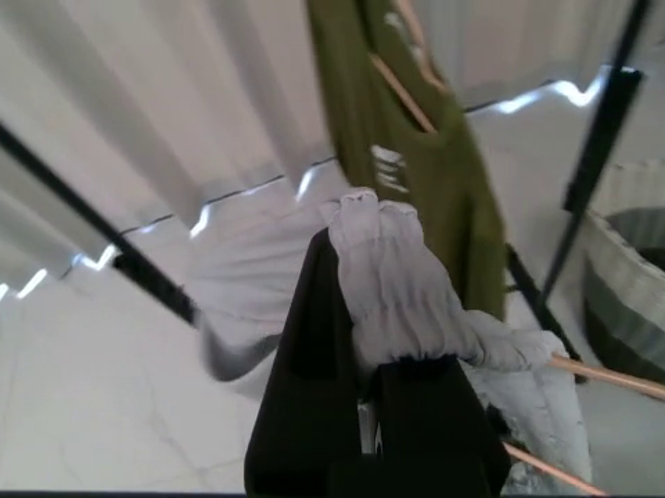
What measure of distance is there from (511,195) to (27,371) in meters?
1.71

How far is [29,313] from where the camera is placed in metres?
1.60

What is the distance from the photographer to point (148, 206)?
1.62 metres

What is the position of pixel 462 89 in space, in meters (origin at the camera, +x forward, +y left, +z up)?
(1.528, -0.432, 0.536)

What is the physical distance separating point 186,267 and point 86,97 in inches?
25.33

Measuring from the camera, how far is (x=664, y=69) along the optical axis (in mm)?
1552

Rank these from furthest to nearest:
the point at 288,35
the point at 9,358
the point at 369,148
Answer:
the point at 9,358, the point at 288,35, the point at 369,148

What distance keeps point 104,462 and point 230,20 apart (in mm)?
1278

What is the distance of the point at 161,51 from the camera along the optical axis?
3.793ft

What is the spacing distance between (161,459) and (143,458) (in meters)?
0.06

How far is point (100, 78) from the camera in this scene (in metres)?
1.15

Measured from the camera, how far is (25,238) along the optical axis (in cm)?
148.9

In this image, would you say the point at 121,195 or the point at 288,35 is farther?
the point at 121,195

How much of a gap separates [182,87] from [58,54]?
1.042 feet

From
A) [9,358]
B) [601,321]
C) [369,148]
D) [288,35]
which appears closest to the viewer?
[369,148]

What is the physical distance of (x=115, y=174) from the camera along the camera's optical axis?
4.736 feet

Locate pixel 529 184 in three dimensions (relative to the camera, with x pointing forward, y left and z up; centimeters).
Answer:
(143.4, -61.5, 20.1)

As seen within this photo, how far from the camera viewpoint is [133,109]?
4.165ft

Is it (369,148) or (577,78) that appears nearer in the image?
(369,148)

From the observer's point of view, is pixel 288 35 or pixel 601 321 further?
pixel 288 35

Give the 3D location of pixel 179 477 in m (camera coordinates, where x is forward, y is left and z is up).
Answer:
(1.195, 0.418, -0.627)

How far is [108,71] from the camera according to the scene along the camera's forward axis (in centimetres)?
115.8

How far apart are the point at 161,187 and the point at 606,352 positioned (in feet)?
4.37
